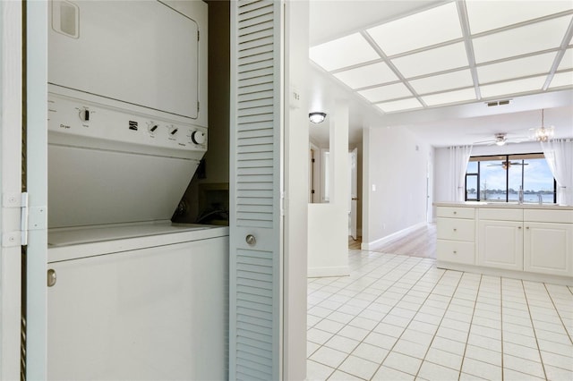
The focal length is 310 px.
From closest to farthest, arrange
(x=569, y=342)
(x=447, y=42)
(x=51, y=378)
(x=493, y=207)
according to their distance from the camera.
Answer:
1. (x=51, y=378)
2. (x=569, y=342)
3. (x=447, y=42)
4. (x=493, y=207)

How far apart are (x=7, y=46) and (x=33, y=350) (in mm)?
627

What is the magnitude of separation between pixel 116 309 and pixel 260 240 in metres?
0.53

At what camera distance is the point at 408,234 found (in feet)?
23.1

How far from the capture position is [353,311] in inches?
105

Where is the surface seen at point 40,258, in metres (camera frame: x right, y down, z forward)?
(-0.54, 0.15, 0.67)

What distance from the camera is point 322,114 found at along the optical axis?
14.7 ft

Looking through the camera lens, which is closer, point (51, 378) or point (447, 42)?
point (51, 378)

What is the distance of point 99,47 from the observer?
102 centimetres

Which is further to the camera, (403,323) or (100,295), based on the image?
(403,323)

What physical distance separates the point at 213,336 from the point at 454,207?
12.4ft

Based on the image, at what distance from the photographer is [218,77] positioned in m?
1.67

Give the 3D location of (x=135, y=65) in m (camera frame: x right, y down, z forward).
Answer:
(-0.56, -0.46, 1.13)

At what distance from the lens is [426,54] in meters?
2.73

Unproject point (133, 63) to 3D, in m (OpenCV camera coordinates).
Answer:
(-0.56, -0.47, 1.12)

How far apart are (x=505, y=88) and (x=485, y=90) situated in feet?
0.65

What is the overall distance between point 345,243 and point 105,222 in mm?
3069

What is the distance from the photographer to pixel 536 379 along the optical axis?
1697mm

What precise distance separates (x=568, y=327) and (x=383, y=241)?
355cm

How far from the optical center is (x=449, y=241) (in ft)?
13.3

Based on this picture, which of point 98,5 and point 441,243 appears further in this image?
point 441,243

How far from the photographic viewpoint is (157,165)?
1.30 m

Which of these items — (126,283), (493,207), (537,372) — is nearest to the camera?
(126,283)
